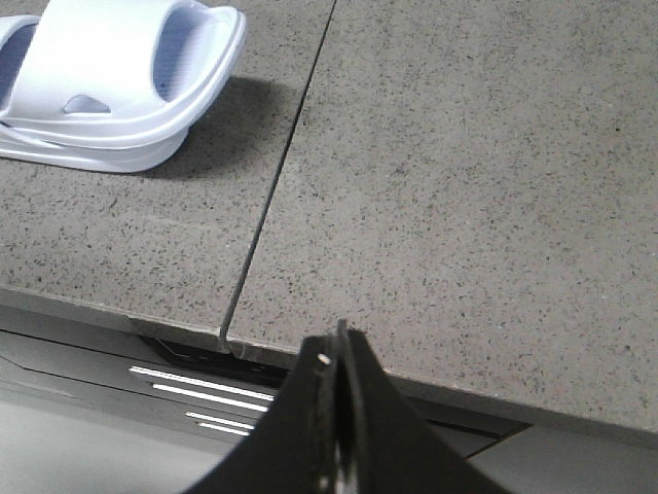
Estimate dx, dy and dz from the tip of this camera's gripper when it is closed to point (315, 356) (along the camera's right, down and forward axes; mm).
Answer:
(-5, -8, -16)

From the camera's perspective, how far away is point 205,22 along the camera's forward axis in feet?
1.08

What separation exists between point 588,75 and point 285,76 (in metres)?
0.24

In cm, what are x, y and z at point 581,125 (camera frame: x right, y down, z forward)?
(19.1, -8.2, 38.1)

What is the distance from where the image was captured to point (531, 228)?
33.6cm

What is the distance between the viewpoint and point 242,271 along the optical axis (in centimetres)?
32.2

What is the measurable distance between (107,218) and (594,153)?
344 mm

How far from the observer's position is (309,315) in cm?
30.6

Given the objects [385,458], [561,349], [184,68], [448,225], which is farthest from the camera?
[448,225]

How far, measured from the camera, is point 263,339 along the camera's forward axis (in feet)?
0.98

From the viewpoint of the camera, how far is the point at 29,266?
323 mm

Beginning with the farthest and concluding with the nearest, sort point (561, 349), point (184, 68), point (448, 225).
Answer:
point (448, 225), point (184, 68), point (561, 349)

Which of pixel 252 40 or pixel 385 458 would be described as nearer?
pixel 385 458

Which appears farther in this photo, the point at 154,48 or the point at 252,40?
the point at 252,40

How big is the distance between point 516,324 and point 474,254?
50mm

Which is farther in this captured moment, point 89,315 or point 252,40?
point 252,40

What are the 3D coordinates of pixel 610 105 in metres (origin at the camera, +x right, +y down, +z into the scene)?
(0.218, -0.099, 0.391)

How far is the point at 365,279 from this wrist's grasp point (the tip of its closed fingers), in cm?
20.3

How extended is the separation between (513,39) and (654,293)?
0.24 metres

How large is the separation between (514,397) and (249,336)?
0.503 ft

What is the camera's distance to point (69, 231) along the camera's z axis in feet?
1.10

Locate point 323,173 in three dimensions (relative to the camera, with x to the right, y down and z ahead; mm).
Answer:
(-2, -44, 360)

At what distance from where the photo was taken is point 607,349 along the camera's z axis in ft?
0.96

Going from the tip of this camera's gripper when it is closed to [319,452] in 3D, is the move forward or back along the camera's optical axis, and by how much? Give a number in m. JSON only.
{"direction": "back", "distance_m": 0.045}

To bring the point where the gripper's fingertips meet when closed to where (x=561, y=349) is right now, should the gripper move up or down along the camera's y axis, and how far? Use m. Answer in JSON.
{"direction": "down", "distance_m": 0.034}

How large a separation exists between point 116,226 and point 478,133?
0.27m

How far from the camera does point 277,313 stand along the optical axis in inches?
12.09
